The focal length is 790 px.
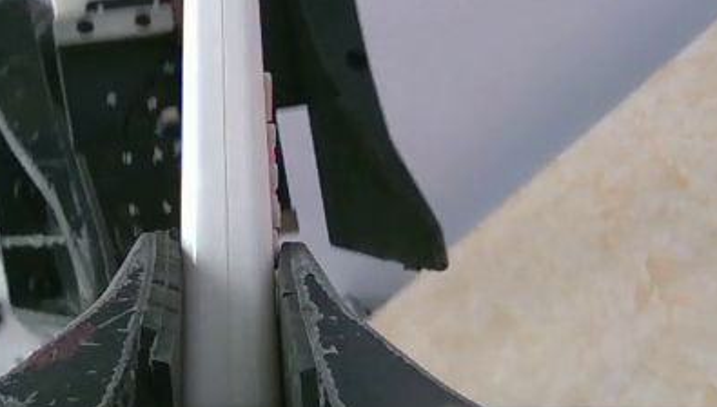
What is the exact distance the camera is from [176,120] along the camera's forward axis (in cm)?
26.4

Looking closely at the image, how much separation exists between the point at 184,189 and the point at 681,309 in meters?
0.496

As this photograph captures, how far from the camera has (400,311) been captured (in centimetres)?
80.9

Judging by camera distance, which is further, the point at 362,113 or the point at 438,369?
the point at 438,369

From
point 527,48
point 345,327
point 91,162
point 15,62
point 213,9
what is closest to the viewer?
point 345,327

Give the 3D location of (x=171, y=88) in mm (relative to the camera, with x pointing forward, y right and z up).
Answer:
(267, -66, 40)

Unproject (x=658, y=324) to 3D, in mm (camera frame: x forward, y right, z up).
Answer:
(571, 201, -81)

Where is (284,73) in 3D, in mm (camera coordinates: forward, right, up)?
(274, -27, 46)

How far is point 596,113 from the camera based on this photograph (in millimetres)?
827

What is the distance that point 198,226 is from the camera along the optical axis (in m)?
0.135

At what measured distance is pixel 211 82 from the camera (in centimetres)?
15.1

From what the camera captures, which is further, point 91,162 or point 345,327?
point 91,162

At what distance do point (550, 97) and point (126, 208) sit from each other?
63.0 centimetres

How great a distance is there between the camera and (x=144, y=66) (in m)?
0.265

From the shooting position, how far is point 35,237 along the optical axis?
23.5cm

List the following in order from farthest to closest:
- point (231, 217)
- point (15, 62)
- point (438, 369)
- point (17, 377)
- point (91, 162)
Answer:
point (438, 369)
point (91, 162)
point (15, 62)
point (231, 217)
point (17, 377)

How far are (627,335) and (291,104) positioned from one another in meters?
0.393

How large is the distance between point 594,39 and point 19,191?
2.188ft

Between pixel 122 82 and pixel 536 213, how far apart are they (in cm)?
54.4

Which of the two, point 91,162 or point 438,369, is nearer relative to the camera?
point 91,162

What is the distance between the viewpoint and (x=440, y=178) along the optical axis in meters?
0.847

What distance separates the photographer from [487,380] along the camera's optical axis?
65.7 centimetres

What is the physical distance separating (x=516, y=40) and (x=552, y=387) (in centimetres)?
34.3
